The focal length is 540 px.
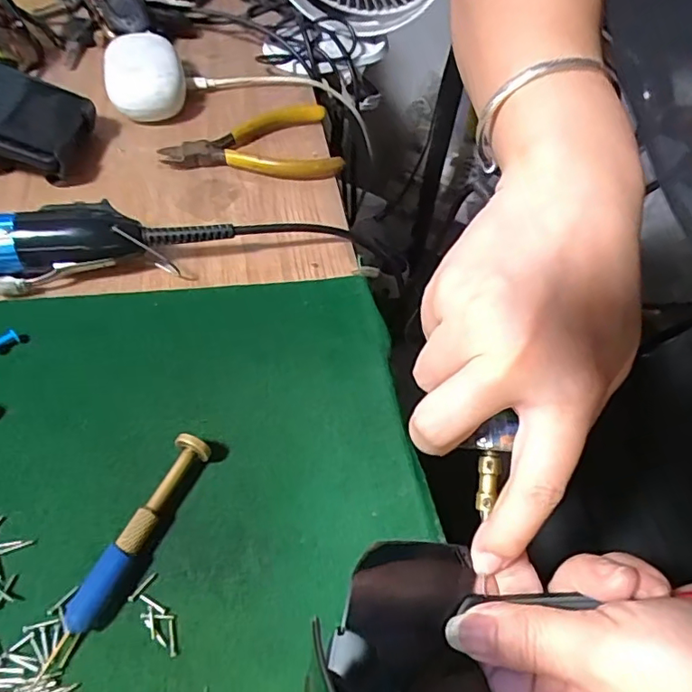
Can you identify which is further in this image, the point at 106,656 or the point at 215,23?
the point at 215,23

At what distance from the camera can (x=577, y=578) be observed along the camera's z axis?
7.69 inches

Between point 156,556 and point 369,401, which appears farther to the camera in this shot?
point 369,401

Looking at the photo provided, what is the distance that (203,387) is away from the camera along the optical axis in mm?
261

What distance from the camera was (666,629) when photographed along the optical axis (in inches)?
6.27

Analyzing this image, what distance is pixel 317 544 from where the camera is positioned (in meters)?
0.219

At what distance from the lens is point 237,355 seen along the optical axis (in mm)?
274

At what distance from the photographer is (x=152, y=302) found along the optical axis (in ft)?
0.953

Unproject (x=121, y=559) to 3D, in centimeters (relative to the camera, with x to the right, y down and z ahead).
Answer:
(-8.3, 7.9, 20.0)

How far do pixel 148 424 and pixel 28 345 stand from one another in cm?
8.1

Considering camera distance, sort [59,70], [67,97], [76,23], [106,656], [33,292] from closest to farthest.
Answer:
[106,656] → [33,292] → [67,97] → [59,70] → [76,23]

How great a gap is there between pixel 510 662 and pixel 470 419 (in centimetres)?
8.6

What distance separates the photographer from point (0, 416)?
0.799 feet

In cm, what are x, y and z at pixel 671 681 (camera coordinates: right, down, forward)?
(9.2, 9.5, 15.2)

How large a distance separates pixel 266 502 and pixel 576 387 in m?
0.132

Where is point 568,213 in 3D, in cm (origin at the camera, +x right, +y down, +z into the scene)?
(7.7, -4.6, 18.6)

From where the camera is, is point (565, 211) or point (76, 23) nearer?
point (565, 211)

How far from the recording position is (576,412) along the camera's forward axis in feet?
0.577

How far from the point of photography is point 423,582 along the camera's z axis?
0.207 meters

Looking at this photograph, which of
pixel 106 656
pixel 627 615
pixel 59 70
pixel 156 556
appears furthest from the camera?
pixel 59 70

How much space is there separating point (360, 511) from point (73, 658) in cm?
11.6

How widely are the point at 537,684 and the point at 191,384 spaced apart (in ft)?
0.614

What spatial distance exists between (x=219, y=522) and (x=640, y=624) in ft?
0.503
